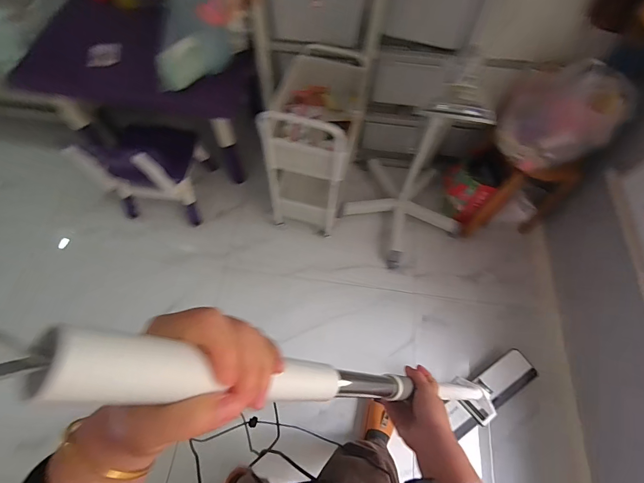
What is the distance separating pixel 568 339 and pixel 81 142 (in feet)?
6.85

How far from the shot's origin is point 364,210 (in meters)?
1.48

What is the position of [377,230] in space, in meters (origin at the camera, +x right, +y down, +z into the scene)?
(0.246, -0.050, 1.467)

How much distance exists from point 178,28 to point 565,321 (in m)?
1.66

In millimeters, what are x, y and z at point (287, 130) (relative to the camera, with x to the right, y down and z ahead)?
(-117, -374, 1128)

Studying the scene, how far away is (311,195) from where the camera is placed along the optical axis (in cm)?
137.5

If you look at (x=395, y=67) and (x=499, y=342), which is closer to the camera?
(x=395, y=67)

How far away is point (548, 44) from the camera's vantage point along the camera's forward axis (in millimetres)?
1007

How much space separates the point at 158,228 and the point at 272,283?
1.908 ft

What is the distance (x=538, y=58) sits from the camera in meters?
1.04

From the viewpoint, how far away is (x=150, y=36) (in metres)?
1.33

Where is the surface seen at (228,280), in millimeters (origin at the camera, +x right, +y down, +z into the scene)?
(-375, 155, 1339)

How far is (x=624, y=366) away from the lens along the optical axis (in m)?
0.97

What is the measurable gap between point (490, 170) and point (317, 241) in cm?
77.4

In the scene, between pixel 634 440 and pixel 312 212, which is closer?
pixel 634 440

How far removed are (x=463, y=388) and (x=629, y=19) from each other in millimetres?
1086

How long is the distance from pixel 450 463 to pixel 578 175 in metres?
1.24

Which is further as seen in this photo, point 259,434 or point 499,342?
point 499,342

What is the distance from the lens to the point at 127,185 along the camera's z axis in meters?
1.35

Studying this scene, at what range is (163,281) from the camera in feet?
4.91

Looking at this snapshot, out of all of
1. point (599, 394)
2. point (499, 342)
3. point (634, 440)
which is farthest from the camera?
point (499, 342)

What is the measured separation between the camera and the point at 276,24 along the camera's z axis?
1102mm

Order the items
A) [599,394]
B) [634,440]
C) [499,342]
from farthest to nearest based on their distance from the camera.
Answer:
[499,342]
[599,394]
[634,440]
